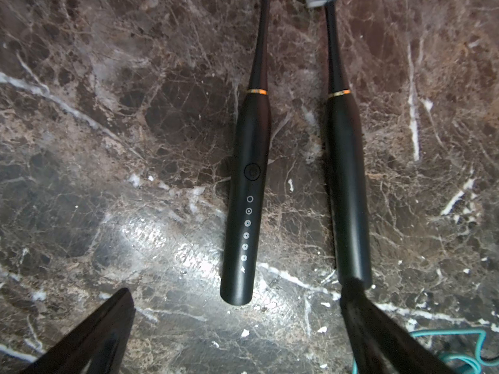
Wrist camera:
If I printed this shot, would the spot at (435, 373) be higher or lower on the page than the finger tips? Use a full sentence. The spot at (435, 373) is lower in the shot.
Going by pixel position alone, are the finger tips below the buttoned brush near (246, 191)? Yes.
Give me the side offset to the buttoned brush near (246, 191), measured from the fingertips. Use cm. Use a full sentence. The arm's lateral step to align the jaws with the buttoned brush near (246, 191) is 0.6 centimeters to the right.
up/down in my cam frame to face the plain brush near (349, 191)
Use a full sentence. To line up on the plain brush near (349, 191), the camera view shows the gripper should go up.
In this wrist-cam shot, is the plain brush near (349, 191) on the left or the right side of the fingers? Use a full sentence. To grasp the plain brush near (349, 191), the jaws have to slide right.
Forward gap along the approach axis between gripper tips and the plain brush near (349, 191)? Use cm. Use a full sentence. Looking down the gripper's axis, the fingertips are behind the plain brush near (349, 191) by 6.6 centimeters.
